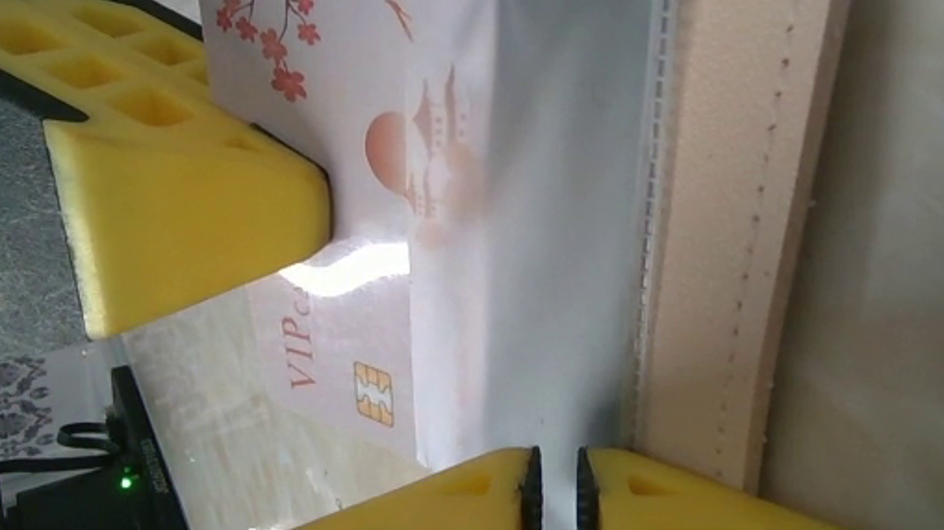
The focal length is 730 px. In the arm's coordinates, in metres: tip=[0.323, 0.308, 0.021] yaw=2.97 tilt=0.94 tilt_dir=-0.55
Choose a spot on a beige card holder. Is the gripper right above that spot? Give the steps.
Beige card holder: at (765, 125)
Where the gripper would land: (574, 478)
Error right in the picture ~ 0.026 m
Error up in the picture ~ 0.046 m
Picture right, in the arm's axes = (cos(yaw), sin(yaw)) = (cos(2.97), sin(2.97)) = (-0.985, 0.171)
Picture up, in the arm's axes = (-sin(yaw), cos(yaw)) = (-0.171, -0.985)
Move = error right * picture right + error up * picture up = 0.026 * (-0.985, 0.171) + 0.046 * (-0.171, -0.985) = (-0.033, -0.041) m
Target = tip + move = (0.323, 0.308) + (-0.033, -0.041) = (0.290, 0.267) m
Length of the move = sqrt((-0.033)**2 + (-0.041)**2) = 0.053 m
Lined up (within 0.02 m)? 0.053 >= 0.02, so no
